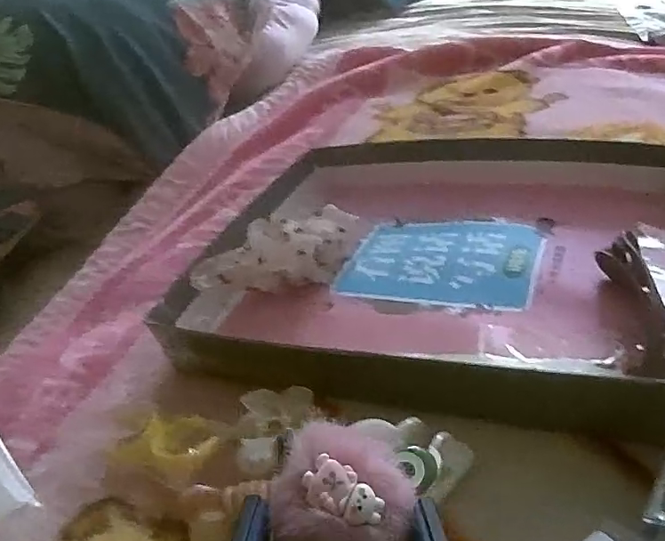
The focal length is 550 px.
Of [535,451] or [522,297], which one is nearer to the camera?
[535,451]

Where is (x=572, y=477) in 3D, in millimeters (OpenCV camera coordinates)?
(98, 80, 193)

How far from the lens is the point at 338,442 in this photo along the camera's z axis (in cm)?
11.1

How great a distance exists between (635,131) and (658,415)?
0.342m

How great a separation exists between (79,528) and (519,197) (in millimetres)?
352

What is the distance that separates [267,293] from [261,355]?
9.9cm

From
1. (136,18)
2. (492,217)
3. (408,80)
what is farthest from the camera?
(408,80)

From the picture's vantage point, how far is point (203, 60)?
59.4 centimetres

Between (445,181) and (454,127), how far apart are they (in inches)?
4.91

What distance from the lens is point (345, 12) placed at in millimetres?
1233

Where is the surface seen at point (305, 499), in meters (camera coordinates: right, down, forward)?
(-0.006, 0.046, 0.104)

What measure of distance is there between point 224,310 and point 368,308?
10.2 centimetres

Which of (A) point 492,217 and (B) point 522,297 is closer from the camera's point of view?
(B) point 522,297

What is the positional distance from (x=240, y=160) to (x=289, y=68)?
355 mm

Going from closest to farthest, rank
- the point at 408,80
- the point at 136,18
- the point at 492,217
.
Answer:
1. the point at 492,217
2. the point at 136,18
3. the point at 408,80

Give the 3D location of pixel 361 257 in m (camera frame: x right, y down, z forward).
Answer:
(0.019, -0.009, 0.363)

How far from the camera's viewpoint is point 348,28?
1.196 m

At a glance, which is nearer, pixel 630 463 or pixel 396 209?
pixel 630 463

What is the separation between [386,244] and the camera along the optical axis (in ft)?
1.209

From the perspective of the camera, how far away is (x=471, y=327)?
0.918ft

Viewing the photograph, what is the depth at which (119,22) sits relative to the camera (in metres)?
0.523

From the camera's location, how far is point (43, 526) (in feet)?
0.795

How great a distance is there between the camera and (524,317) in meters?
0.275
